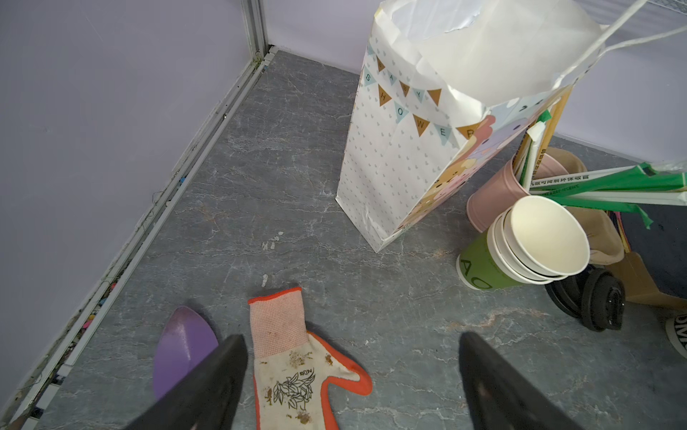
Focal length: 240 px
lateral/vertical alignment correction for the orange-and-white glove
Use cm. left: 5.6 cm and down: 19.2 cm
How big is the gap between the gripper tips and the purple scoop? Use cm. about 28.8 cm
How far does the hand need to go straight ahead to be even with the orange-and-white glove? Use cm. about 11.6 cm
